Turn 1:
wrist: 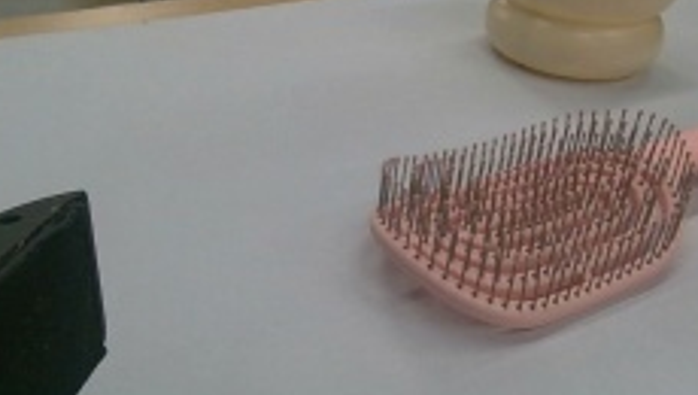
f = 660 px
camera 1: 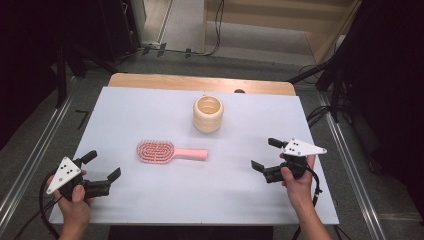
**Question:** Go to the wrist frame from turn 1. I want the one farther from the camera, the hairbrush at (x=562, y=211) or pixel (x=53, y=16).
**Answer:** pixel (x=53, y=16)

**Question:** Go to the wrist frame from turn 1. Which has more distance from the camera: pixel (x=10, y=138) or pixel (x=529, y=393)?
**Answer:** pixel (x=10, y=138)

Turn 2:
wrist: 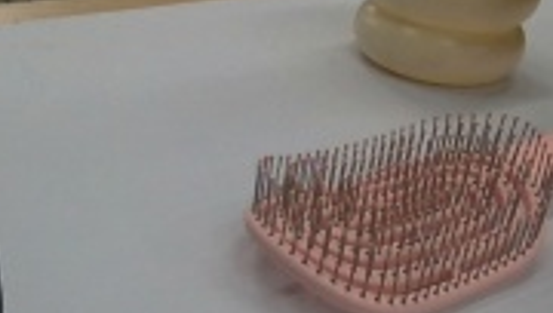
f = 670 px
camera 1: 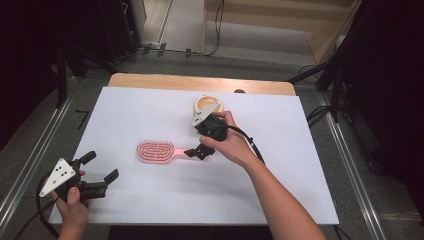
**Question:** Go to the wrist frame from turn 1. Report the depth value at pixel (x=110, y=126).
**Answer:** about 30.3 centimetres

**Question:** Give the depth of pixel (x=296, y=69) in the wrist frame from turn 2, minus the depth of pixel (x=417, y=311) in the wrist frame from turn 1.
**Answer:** 18.7 centimetres

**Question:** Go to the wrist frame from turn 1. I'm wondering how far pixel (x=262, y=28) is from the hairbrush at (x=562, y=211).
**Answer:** about 25.0 centimetres

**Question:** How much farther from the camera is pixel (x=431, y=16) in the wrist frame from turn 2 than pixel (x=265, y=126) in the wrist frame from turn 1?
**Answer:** 5.9 centimetres

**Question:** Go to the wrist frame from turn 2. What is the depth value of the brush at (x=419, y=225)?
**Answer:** about 24.1 centimetres

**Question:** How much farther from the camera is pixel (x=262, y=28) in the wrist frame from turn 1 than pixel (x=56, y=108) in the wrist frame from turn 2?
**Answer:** 9.6 centimetres

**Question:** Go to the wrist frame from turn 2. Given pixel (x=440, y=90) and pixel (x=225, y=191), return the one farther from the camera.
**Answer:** pixel (x=440, y=90)

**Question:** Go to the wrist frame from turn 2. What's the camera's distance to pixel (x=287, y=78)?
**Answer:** about 38.6 centimetres

